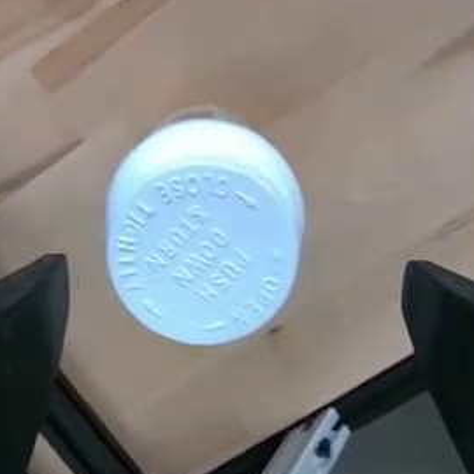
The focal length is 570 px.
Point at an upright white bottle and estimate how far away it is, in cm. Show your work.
Location: (204, 255)
Opposite edges: (107, 231), (302, 231)
Span in pixels = 302 - 107 = 195 px
Real span ~ 5.1 cm
Distance = focal length * real span / span in pixels = 570 * 5.1 / 195 = 14.9 cm
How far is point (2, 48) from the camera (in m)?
0.270
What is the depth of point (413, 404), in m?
0.303
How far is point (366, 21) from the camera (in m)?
0.261
